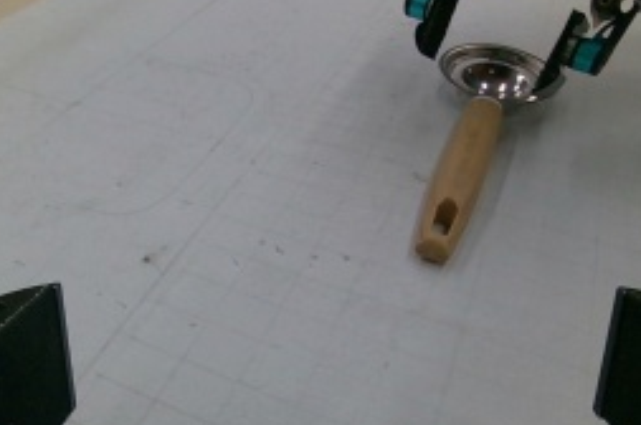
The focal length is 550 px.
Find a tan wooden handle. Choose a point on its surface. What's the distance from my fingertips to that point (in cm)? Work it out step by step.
Where the fingertips would meet: at (325, 312), depth: about 11.4 cm
Tan wooden handle: at (462, 165), depth: about 26.8 cm
Ahead = object depth - fingertip depth = 26.8 - 11.4 = 15.4 cm
Right of the fingertips: about 8.0 cm
Down from the fingertips: about -6.1 cm
Straight-line distance = sqrt(ahead^2 + right^2 + down^2) = sqrt(15.4^2 + 8.0^2 + (-6.1)^2) = 18.4 cm
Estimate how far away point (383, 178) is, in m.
0.29
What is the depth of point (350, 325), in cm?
22.3
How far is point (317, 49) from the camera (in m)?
0.39
